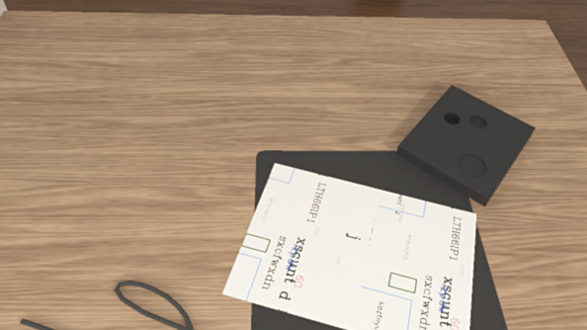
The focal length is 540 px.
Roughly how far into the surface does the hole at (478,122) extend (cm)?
0.6

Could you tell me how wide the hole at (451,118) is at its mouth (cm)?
2.6

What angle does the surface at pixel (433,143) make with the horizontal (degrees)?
0

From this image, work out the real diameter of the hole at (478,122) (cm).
2.8

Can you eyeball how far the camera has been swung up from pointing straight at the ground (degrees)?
38

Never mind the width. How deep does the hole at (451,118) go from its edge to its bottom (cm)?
1.5

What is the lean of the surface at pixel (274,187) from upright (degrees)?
90

